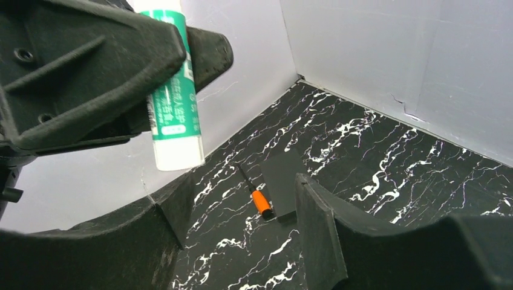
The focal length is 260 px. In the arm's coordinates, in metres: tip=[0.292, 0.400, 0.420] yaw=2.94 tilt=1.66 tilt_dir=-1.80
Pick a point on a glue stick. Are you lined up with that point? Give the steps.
Glue stick: pixel (172, 102)
Where the gripper would land if lowered straight down: (243, 178)
Offset right in the image ≈ -0.005 m
Offset up in the image ≈ -0.012 m (measured in the arm's xy plane; from this camera angle, the point appears above the landing spot)
Image right, in the arm's axes = (cos(yaw), sin(yaw)) = (cos(2.94), sin(2.94)) = (-0.980, 0.200)
Image up, in the arm's axes = (-sin(yaw), cos(yaw)) = (-0.200, -0.980)
Move = offset right × image right + offset up × image up = -0.005 × (-0.980, 0.200) + (-0.012) × (-0.200, -0.980) = (0.007, 0.011) m
Target = tip + move = (0.292, 0.400) + (0.007, 0.011) = (0.299, 0.411) m
Length of the move = √(0.007² + 0.011²) = 0.013 m
Lined up (within 0.02 m)? 0.013 < 0.02, so yes
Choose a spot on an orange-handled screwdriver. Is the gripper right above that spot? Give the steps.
Orange-handled screwdriver: pixel (262, 205)
Where the gripper would land if lowered straight down: (243, 178)
Offset right in the image ≈ -0.090 m (measured in the arm's xy plane; from this camera angle, the point appears right of the landing spot)
Offset up in the image ≈ 0.220 m (measured in the arm's xy plane; from this camera angle, the point appears below the landing spot)
Image right, in the arm's axes = (cos(yaw), sin(yaw)) = (cos(2.94), sin(2.94)) = (-0.980, 0.200)
Image up, in the arm's axes = (-sin(yaw), cos(yaw)) = (-0.200, -0.980)
Move = offset right × image right + offset up × image up = -0.090 × (-0.980, 0.200) + 0.220 × (-0.200, -0.980) = (0.044, -0.234) m
Target = tip + move = (0.292, 0.400) + (0.044, -0.234) = (0.336, 0.166) m
Length of the move = √(0.044² + (-0.234)²) = 0.238 m
Lined up (within 0.02 m)? 0.238 ≥ 0.02, so no
